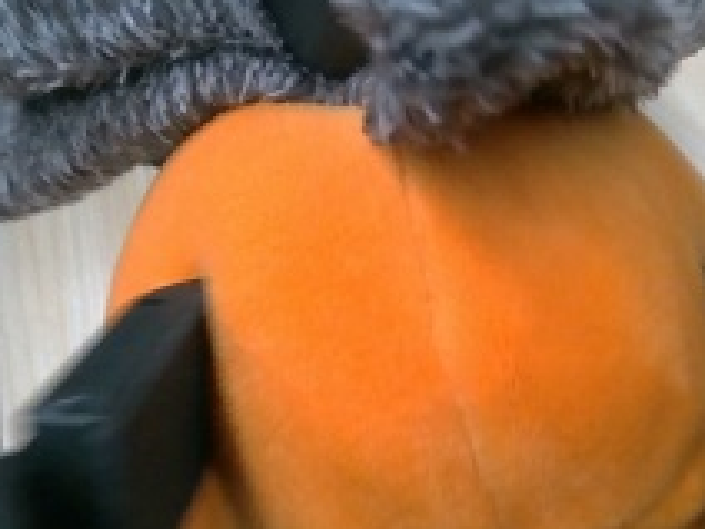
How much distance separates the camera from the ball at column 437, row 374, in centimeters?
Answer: Approx. 7.3 centimeters.
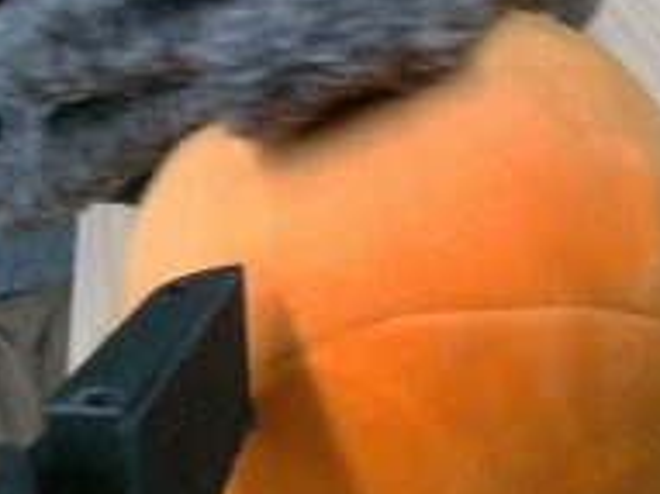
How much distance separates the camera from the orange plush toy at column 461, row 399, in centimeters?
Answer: Approx. 11.3 centimeters.
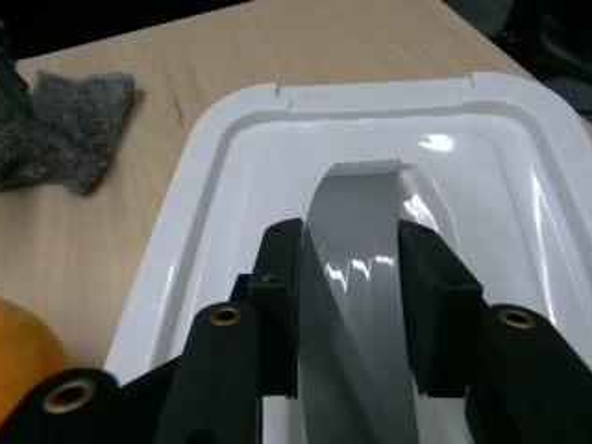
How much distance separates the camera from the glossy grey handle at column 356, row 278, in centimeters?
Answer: Approx. 8.8 centimeters.
